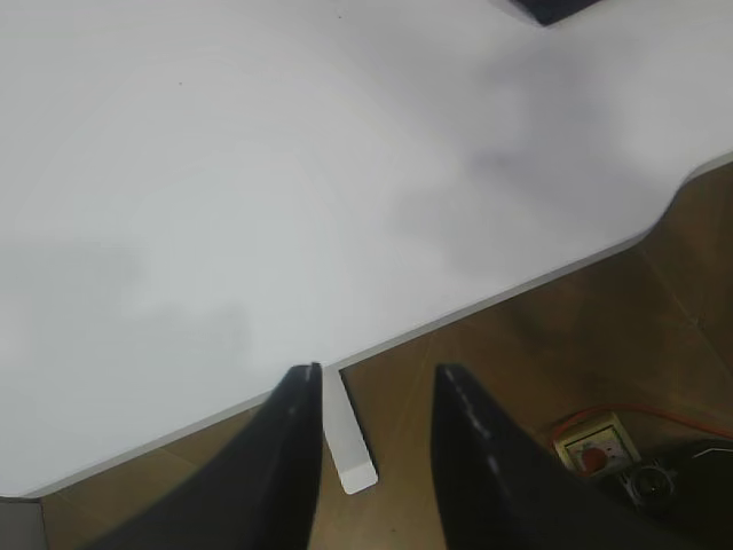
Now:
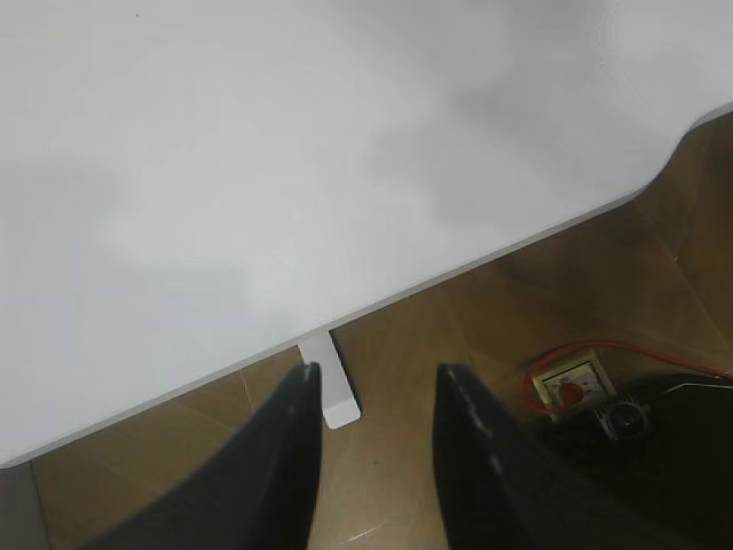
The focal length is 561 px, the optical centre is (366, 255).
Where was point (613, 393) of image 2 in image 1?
[638, 459]
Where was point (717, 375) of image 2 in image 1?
out of view
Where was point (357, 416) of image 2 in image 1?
[375, 481]
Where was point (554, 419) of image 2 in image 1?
hidden
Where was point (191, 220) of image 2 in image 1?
[223, 263]
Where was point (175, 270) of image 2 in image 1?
[207, 309]
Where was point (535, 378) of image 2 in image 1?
[557, 443]
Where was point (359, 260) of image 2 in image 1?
[379, 299]
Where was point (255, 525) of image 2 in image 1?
on the gripper
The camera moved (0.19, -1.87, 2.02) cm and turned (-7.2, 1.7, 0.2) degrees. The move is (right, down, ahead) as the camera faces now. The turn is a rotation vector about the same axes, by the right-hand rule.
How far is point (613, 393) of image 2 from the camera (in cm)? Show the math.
Same point in image 1: (638, 459)
Lens distortion: small
Without the rotation = (638, 459) rotated by (7.2, -1.7, -0.2) degrees = (609, 379)
Disparity in y = 379 - 393 = -14 px
Pixels from centre = 379 - 255 = 124 px
Depth = (focal length · move down - pixels from centre · move ahead) / disparity = (561 · (-1.87) - 124 · 2.02) / (-14) = (-1049.07 - 250.48) / (-14) = -1299.55 / (-14) = 92.8 cm
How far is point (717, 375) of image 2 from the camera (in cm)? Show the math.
Same point in image 1: out of view, so can't triangulate
Depth ≈ 93.1 cm
